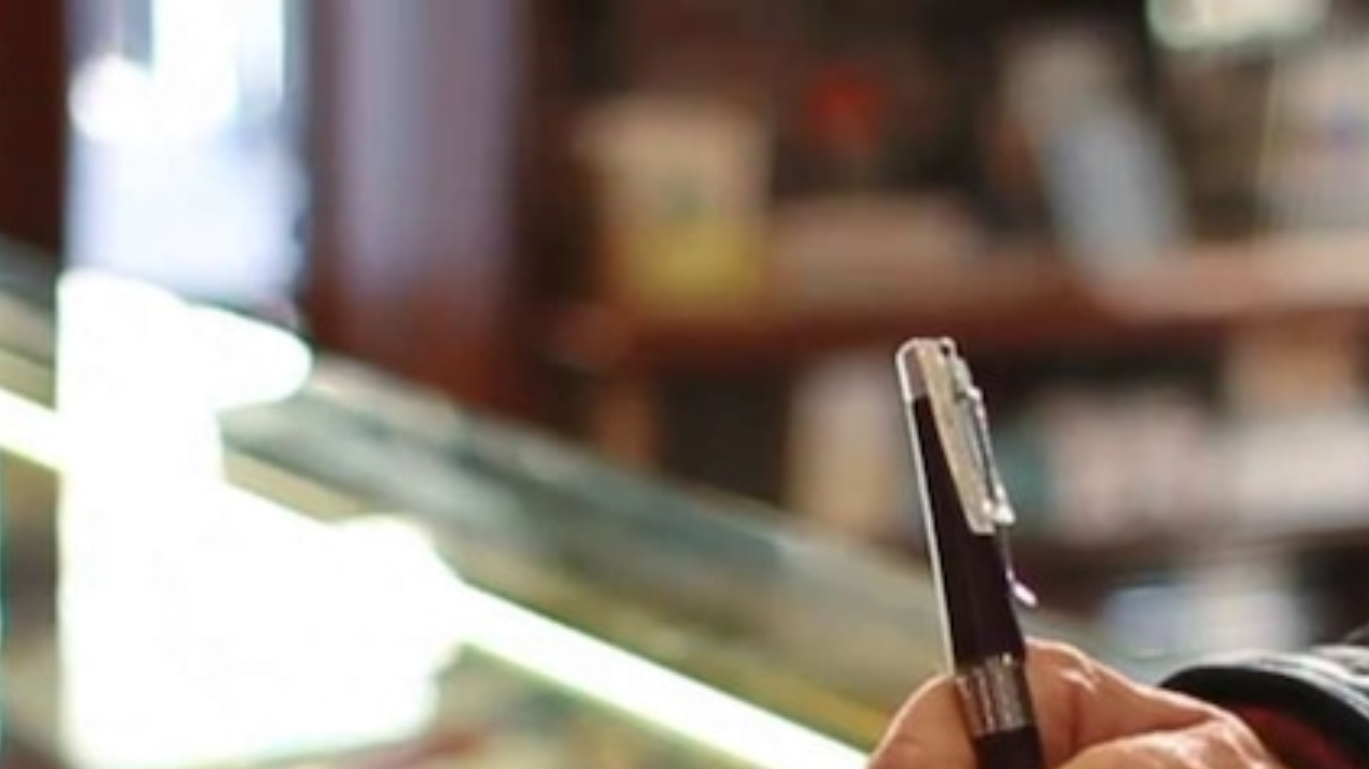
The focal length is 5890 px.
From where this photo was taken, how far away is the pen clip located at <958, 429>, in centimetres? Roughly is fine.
97 centimetres from the camera.
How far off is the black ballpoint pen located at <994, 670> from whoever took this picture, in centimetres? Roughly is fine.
Approximately 97 centimetres.
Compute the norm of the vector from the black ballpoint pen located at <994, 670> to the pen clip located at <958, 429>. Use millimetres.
They're about 40 millimetres apart.
